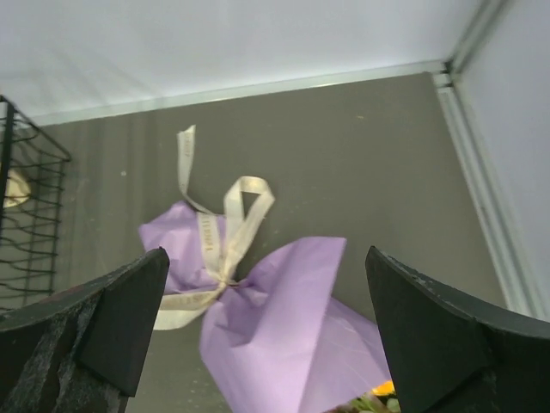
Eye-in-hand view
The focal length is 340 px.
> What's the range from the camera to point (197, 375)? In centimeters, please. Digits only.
45.1
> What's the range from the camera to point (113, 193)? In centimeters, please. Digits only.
54.9
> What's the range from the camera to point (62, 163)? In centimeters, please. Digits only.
57.3
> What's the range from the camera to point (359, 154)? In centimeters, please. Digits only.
54.5
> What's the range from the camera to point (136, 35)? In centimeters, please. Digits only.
49.6
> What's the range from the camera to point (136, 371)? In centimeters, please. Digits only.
11.4
